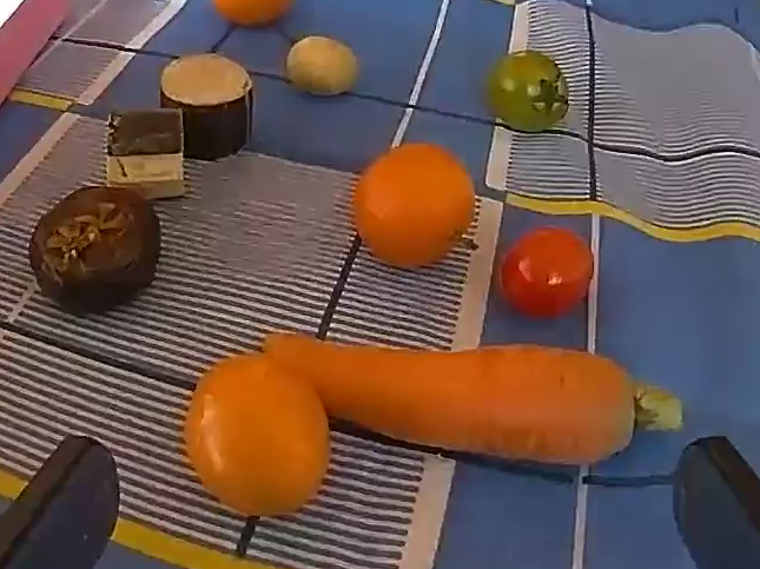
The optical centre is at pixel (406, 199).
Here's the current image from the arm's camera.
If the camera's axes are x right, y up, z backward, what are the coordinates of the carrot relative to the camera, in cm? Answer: (2.6, -4.2, -17.3)
